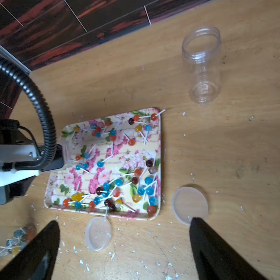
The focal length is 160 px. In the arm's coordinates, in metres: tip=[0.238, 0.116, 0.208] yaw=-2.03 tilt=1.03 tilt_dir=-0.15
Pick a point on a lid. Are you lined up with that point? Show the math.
Lid: at (190, 205)
Spot straight below the gripper: (178, 229)
Gap right in the image ≈ 0.023 m
Gap up in the image ≈ 0.033 m
Image right, in the arm's axes = (cos(yaw), sin(yaw)) = (cos(-2.03), sin(-2.03)) = (-0.443, -0.896)
Image up, in the arm's axes = (-sin(yaw), cos(yaw)) = (0.896, -0.443)
Move = gap right × image right + gap up × image up = 0.023 × (-0.443, -0.896) + 0.033 × (0.896, -0.443) = (0.019, -0.035) m
New position = tip + move = (0.238, 0.116) + (0.019, -0.035) = (0.257, 0.081) m
Length of the move = √(0.019² + (-0.035)²) = 0.040 m
Lined up (within 0.02 m)? 0.040 ≥ 0.02, so no
